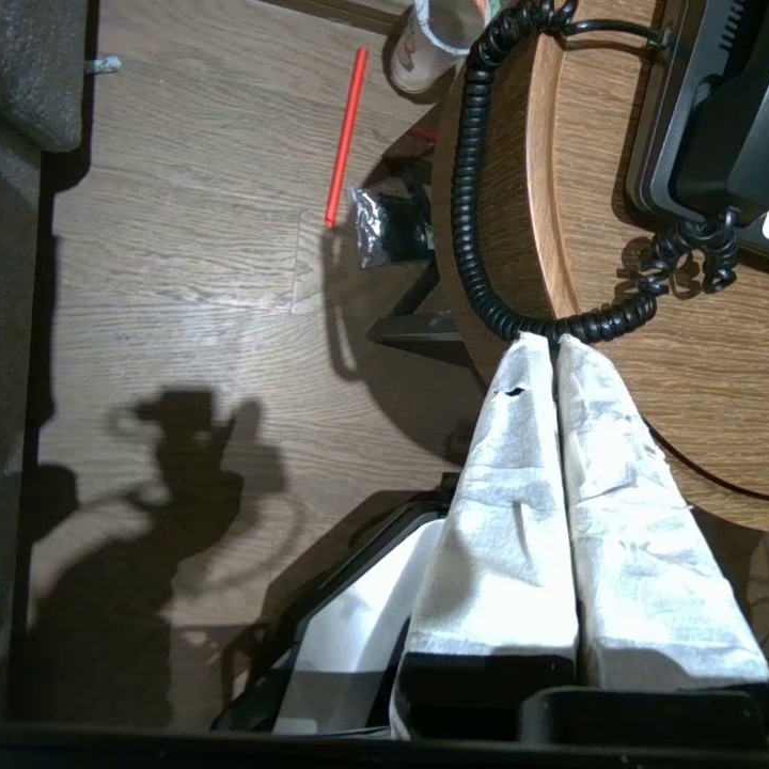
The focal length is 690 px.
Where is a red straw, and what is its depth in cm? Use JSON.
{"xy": [345, 140], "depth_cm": 88.3}
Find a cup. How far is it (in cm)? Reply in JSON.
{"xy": [432, 44], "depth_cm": 74.1}
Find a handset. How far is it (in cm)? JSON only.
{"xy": [752, 107], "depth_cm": 29.0}
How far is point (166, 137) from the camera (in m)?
0.802
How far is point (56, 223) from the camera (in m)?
0.760
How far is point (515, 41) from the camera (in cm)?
31.9
